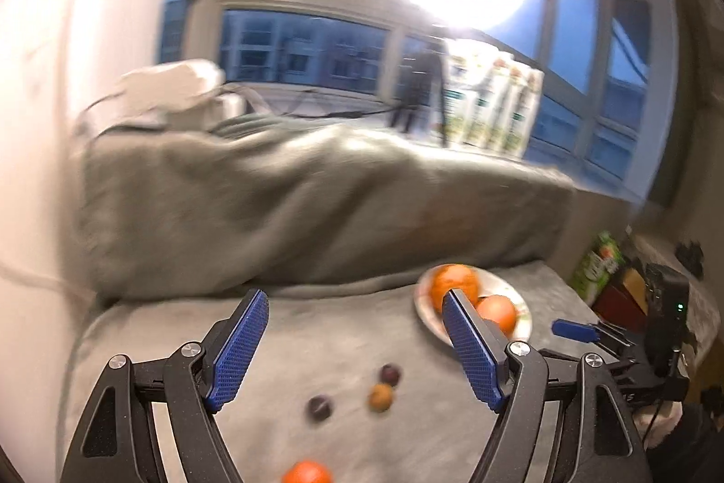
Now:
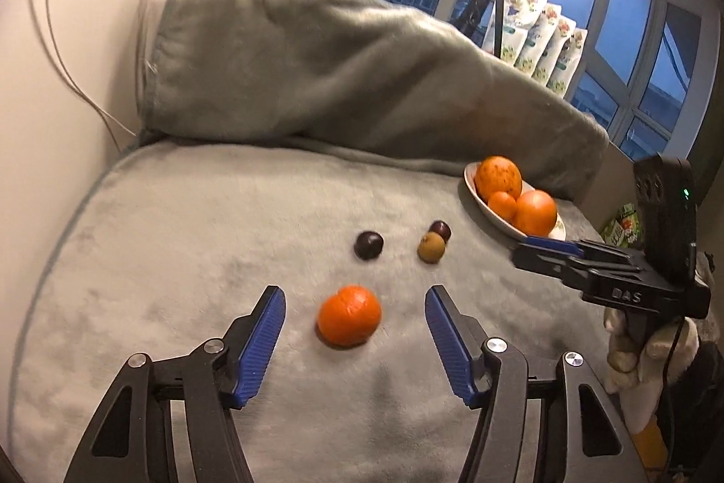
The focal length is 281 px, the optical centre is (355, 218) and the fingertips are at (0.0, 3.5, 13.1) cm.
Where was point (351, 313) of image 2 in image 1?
out of view
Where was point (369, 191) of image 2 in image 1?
[318, 341]
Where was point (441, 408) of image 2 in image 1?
out of view
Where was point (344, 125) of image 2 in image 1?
[288, 267]
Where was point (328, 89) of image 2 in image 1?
[259, 244]
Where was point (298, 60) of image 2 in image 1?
[222, 220]
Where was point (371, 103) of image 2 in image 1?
[310, 244]
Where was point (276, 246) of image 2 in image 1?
[238, 419]
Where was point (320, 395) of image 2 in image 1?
out of view
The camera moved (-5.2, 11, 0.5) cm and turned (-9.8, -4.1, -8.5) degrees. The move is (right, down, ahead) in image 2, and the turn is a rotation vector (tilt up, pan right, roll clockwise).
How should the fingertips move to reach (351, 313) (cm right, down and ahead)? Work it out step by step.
Match in image 1: out of view, so can't triangulate
Estimated depth ≈ 15.6 cm
Right of the camera ≈ -0.3 cm
Down from the camera ≈ 5.6 cm
From the fingertips = (right, down, depth) - fingertips = (-0.3, 5.6, 15.6) - (0.0, 3.5, 13.1) = (-0.3, 2.1, 2.5) cm
Between the fingers? no
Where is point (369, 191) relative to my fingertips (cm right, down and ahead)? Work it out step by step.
Match in image 1: (318, 341)
Lens distortion: too large to triangulate
Estimated depth ≈ 31.2 cm
Right of the camera = (x - centre x) · depth / focal length = (369 - 355) · 31.2 / 281 = 1.6 cm
Down from the camera = (y - centre y) · depth / focal length = (191 - 218) · 31.2 / 281 = -3.0 cm
From the fingertips = (right, down, depth) - fingertips = (1.6, -3.0, 31.2) - (0.0, 3.5, 13.1) = (1.6, -6.5, 18.1) cm
Between the fingers? no
